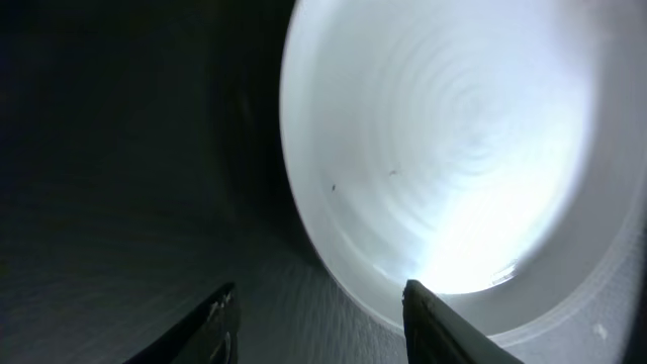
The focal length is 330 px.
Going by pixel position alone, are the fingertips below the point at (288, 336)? No.
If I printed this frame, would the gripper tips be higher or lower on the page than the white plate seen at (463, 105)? In the frame, the gripper tips appear lower than the white plate seen at (463, 105).
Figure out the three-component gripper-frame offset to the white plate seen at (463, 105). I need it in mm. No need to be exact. Estimate: 65 millimeters right, 38 millimeters up and 81 millimeters forward.
